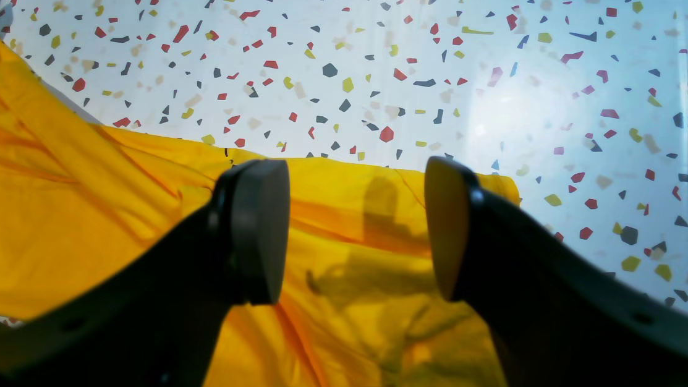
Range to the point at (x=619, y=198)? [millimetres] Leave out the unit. 275
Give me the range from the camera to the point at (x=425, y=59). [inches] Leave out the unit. 12.3
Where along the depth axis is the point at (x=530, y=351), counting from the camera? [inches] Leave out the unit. 2.7
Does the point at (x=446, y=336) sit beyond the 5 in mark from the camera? yes
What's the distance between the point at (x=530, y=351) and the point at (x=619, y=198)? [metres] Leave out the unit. 0.284
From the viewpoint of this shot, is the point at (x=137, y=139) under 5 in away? no
